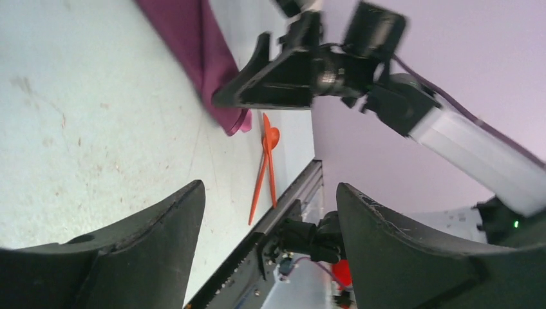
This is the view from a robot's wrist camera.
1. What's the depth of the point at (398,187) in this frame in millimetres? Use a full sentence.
In camera coordinates, the point at (398,187) has a depth of 757 millimetres.
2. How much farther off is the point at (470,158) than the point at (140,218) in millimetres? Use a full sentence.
Taking the point at (140,218) as the reference, the point at (470,158) is farther away by 250 millimetres.
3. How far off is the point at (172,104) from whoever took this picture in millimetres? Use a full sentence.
The point at (172,104) has a depth from the camera of 305 millimetres.
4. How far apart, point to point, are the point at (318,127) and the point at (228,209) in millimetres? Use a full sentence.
In the real scene, the point at (318,127) and the point at (228,209) are separated by 457 millimetres, point to point.
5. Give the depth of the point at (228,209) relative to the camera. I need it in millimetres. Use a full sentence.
Along the camera's viewing axis, the point at (228,209) is 407 millimetres out.
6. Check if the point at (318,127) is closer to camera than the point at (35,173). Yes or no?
No.
